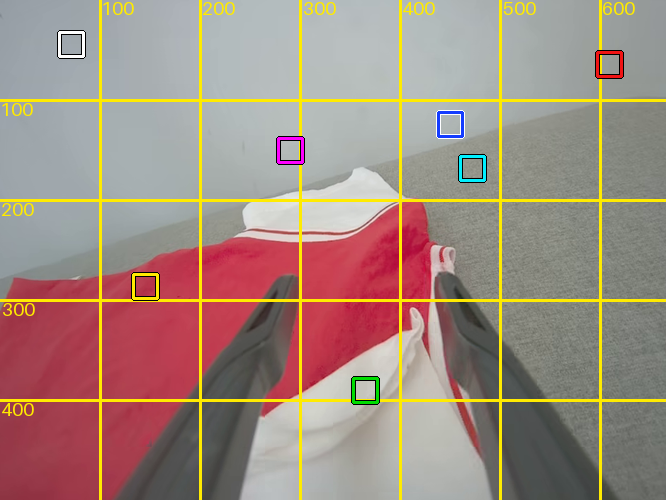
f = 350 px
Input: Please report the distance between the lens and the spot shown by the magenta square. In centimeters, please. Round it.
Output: That's 52 centimetres.
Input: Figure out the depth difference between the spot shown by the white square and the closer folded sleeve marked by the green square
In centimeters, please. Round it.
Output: I'd say 30 centimetres.
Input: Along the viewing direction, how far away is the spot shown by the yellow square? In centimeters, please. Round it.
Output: I'd estimate 30 centimetres.
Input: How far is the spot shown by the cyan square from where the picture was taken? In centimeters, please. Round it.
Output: Maybe 29 centimetres.
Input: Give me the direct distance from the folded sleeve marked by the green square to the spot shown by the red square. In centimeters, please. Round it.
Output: Close to 53 centimetres.
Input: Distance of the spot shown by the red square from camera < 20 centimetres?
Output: no
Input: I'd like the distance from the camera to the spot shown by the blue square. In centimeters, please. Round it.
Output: 48 centimetres, roughly.
